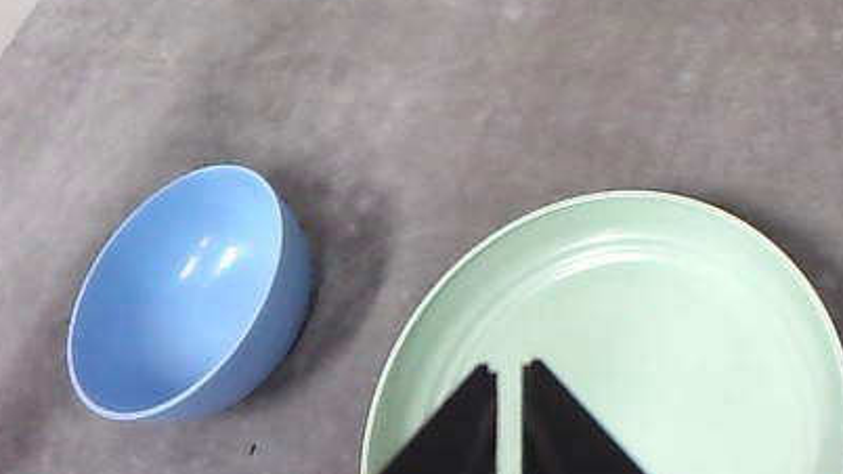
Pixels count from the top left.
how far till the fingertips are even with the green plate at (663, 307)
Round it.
approx. 9 in
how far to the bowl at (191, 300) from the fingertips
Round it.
approx. 17 in
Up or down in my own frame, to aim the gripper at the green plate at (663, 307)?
down
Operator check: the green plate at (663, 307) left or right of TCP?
right
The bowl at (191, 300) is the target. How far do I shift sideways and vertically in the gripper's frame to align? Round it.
left by 7 in, then down by 7 in
